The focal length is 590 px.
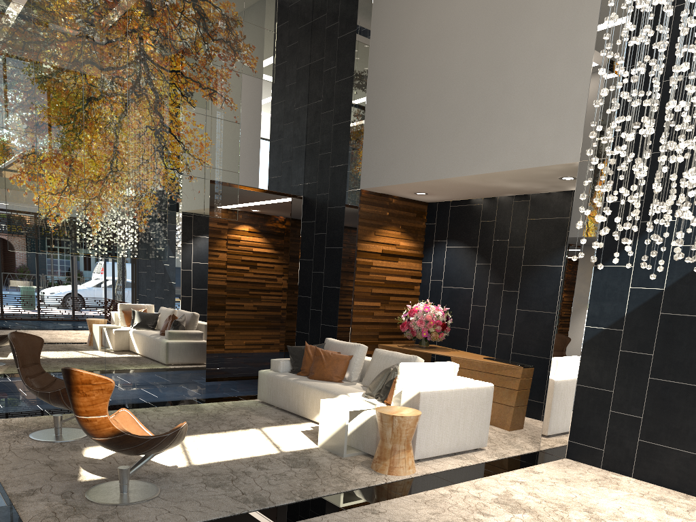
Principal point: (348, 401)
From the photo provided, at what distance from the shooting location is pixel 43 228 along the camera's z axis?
6.05m

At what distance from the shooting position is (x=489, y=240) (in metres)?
7.87

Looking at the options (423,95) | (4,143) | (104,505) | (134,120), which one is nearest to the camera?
(104,505)

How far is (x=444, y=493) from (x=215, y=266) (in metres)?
8.31

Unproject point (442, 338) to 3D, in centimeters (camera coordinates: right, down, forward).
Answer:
(130, -87, 804)

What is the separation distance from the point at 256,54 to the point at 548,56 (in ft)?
11.4

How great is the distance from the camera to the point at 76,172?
614 centimetres

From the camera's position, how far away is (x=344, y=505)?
4165mm

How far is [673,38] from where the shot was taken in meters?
4.75

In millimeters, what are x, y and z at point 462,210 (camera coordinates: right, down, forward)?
(1599, -2674, 8185)

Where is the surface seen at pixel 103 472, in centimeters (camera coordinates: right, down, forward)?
(-186, 54, 445)

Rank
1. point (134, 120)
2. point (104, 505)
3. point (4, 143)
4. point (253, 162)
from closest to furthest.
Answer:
point (104, 505)
point (4, 143)
point (134, 120)
point (253, 162)

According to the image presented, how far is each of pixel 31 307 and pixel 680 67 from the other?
6739mm

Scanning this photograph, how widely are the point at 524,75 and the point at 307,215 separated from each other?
12.7 feet

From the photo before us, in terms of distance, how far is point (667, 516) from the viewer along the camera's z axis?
4370mm

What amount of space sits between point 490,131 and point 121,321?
5015 mm

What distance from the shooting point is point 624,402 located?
5282mm

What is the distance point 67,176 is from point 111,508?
13.3 ft

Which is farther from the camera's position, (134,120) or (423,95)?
(423,95)

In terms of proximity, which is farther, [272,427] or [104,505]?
[272,427]

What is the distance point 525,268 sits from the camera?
24.5ft

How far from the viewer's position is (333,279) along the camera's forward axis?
27.8 ft

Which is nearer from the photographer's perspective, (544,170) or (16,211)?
(544,170)
